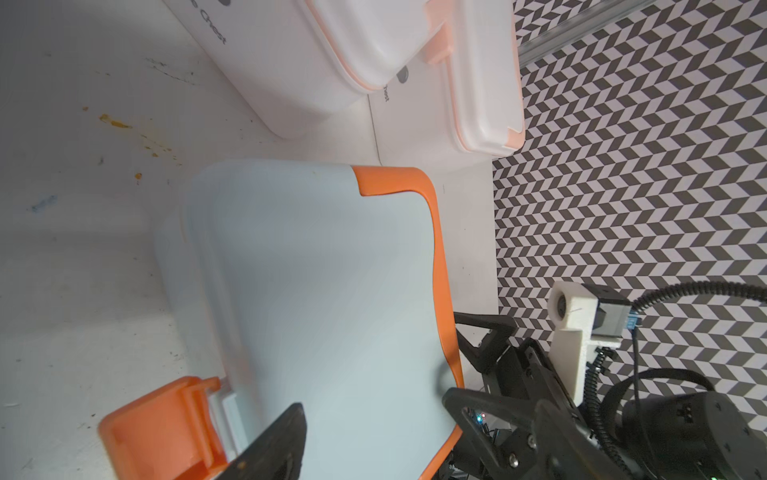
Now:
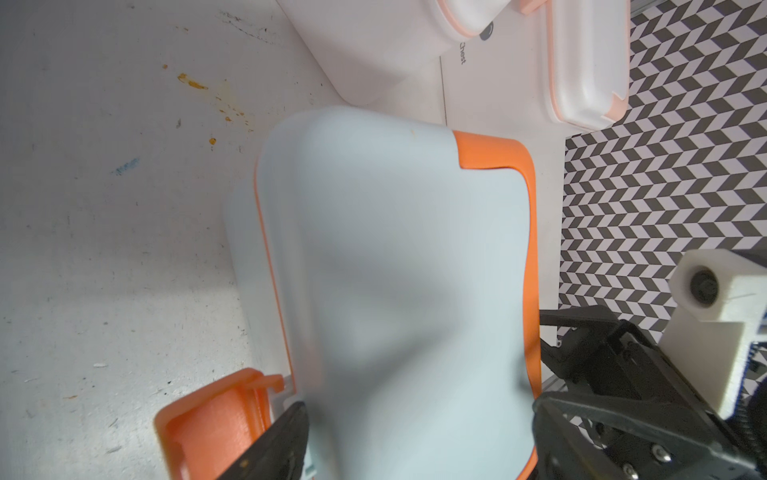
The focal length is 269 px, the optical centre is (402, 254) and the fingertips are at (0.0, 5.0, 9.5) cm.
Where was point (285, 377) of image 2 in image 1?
[221, 379]
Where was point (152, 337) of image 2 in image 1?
[72, 371]
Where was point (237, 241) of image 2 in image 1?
[167, 269]
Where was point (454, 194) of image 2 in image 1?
[358, 218]
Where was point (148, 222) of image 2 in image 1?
[67, 257]
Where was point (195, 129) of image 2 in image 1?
[119, 165]
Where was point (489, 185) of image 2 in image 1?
[390, 208]
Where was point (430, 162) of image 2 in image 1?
[333, 193]
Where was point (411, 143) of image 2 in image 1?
[310, 180]
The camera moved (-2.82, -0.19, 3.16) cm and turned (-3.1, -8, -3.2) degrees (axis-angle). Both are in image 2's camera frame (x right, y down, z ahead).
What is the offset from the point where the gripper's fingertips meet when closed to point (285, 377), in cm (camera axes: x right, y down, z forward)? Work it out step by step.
Match in image 1: (221, 379)
Lens distortion: small
Corrected for the turn = (221, 379) rotated by (3.1, 8, 3.2) degrees = (269, 345)
Shift in y = 345 - 377 = -32 px
Pixels from centre = 345 - 254 = 91 px
Depth = (focal length * move down - pixels from centre * move ahead) / shift = (269 * (-0.19) - 91 * 3.16) / (-32) = (-51.11 - 287.56) / (-32) = -338.67 / (-32) = 10.6 cm
Right of the camera ≈ -4.7 cm
Down from the camera ≈ 4.6 cm
From the fingertips = (right, down, depth) - fingertips = (-4.7, 4.6, 10.6) - (0.0, 5.0, 9.5) = (-4.7, -0.4, 1.1) cm
Would the fingertips close on that exact spot? maybe
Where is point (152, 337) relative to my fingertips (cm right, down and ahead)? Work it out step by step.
Match in image 1: (72, 371)
Lens distortion: small, but non-square pixels can throw off triangulation
Estimated depth ≈ 17.2 cm
Right of the camera ≈ -16.2 cm
Down from the camera ≈ 5.0 cm
From the fingertips = (right, down, depth) - fingertips = (-16.2, 5.0, 17.2) - (0.0, 5.0, 9.5) = (-16.2, 0.0, 7.7) cm
Would the fingertips close on that exact spot? no
